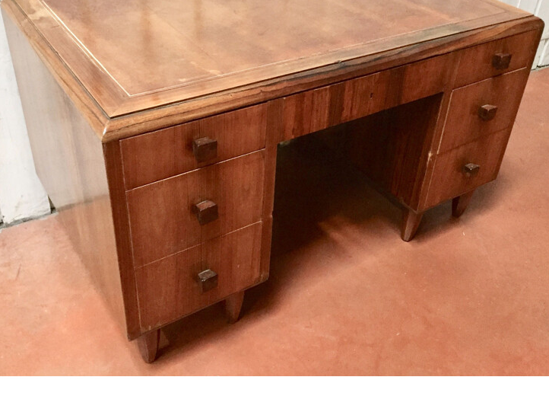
Query: Can you tell how far the drawer front near (362, 97) is from the camera? Reply in plain English.
Result: From where the picture was taken, the drawer front near (362, 97) is about 2.24 metres away.
Query: What size is the desk side panel near (69, 167) along its longest edge? Reply in plain English.
Result: From one end to the other, the desk side panel near (69, 167) is roughly 0.84 metres.
Query: At what distance from the camera does the desk side panel near (69, 167) appear? Reply in plain English.
Result: The camera is separated from the desk side panel near (69, 167) by 2.24 metres.
